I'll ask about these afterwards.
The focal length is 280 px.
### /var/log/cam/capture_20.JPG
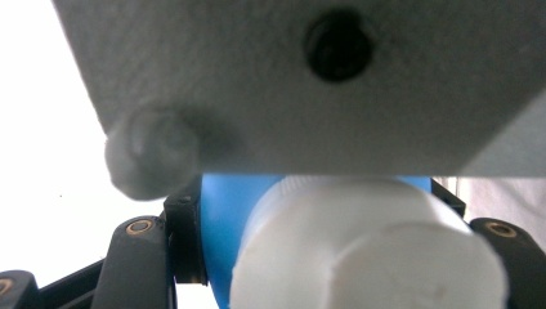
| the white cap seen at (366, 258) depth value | 52 mm |
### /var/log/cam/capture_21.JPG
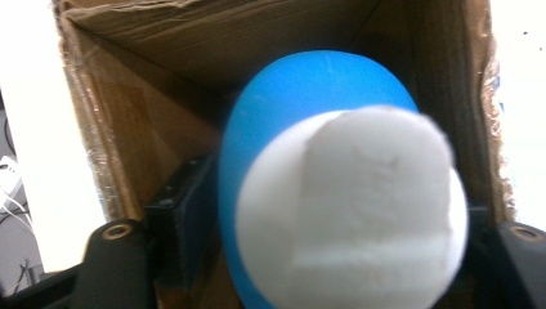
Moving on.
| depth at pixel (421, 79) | 78 mm |
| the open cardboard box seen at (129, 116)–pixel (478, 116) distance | 95 mm |
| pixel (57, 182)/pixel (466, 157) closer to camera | pixel (466, 157) |
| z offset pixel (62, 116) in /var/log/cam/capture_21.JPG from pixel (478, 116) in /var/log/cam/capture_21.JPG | 197 mm |
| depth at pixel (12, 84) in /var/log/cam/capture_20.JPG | 263 mm |
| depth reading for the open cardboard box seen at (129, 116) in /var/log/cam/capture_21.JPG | 85 mm |
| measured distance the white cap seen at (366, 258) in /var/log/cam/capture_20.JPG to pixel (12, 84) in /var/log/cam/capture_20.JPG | 349 mm |
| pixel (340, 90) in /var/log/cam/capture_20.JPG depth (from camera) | 45 mm |
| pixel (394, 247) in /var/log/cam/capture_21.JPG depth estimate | 56 mm |
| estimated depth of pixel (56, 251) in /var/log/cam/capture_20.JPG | 289 mm |
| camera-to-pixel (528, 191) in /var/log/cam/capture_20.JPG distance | 333 mm |
